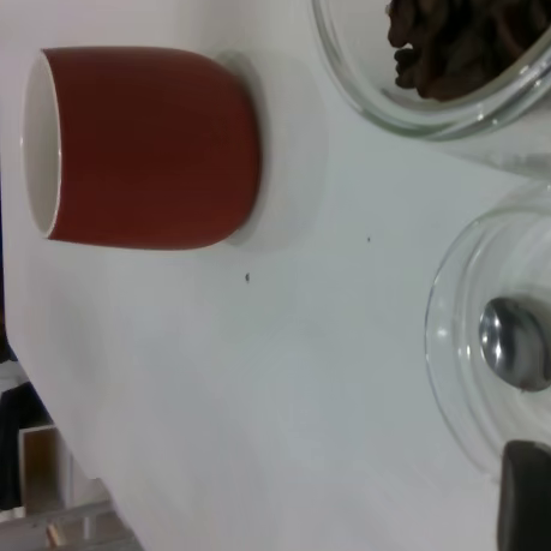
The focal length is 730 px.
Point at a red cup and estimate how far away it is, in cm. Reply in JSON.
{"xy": [142, 149], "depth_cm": 30.0}
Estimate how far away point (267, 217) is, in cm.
34.1
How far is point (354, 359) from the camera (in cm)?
29.2
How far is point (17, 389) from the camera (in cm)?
307.2
